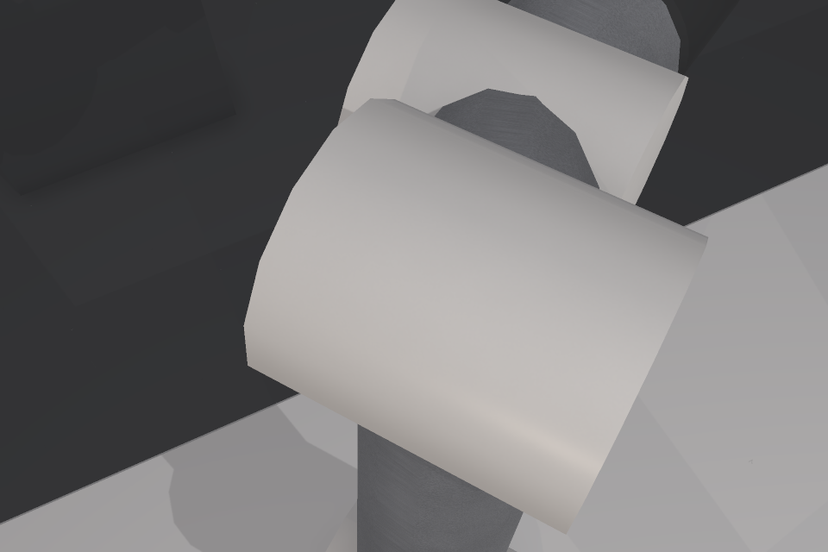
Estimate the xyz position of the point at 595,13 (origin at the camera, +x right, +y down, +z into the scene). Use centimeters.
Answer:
(6.6, -9.5, 35.0)

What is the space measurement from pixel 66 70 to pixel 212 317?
0.427m

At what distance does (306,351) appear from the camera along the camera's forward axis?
25.4 centimetres

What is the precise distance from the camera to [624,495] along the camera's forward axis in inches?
27.77

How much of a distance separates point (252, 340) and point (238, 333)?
1261 millimetres

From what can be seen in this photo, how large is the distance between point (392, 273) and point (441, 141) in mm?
43

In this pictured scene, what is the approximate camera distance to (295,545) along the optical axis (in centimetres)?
69.4

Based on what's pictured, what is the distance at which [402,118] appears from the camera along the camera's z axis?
0.266 metres

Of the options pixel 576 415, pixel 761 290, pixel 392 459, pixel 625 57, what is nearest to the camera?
pixel 576 415

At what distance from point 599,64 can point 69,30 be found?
47.50 inches

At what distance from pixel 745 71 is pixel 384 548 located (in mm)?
1521

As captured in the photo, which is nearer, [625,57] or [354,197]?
[354,197]

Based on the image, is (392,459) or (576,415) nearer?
(576,415)

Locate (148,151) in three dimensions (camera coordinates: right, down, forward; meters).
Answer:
(-0.454, -0.213, 1.652)

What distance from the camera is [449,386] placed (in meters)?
0.240

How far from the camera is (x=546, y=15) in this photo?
0.348 metres

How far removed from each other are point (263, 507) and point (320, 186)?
504 millimetres

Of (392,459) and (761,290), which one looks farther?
(761,290)

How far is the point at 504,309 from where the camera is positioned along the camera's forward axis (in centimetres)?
23.4

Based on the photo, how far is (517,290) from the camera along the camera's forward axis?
23.4 cm

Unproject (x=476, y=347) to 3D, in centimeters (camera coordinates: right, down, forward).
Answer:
(1.5, 1.7, 23.6)

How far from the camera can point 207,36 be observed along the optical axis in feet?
4.885

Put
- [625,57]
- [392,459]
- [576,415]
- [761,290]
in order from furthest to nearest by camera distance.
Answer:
[761,290] > [625,57] > [392,459] > [576,415]
